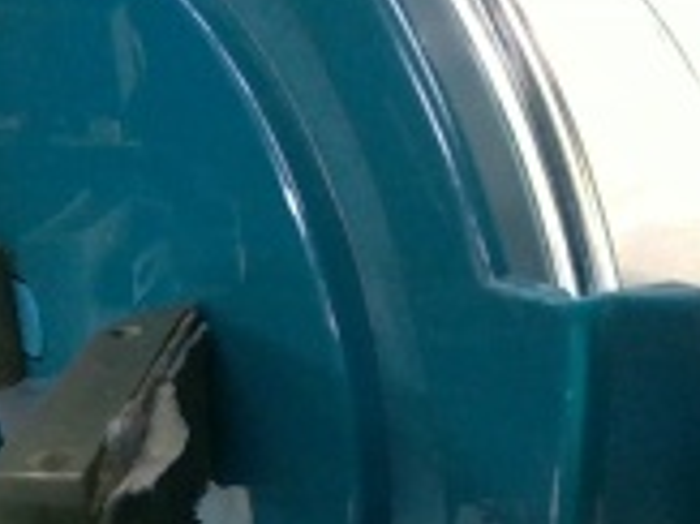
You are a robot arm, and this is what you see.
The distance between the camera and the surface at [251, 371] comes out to 9.2 centimetres.
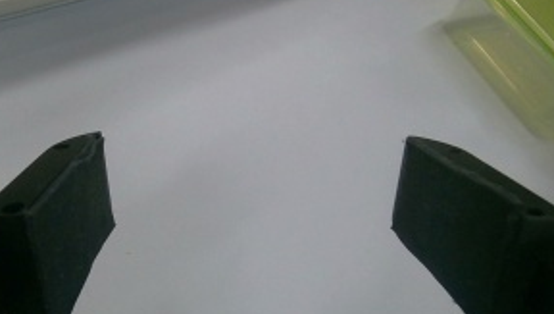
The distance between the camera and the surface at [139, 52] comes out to 24.3 centimetres.
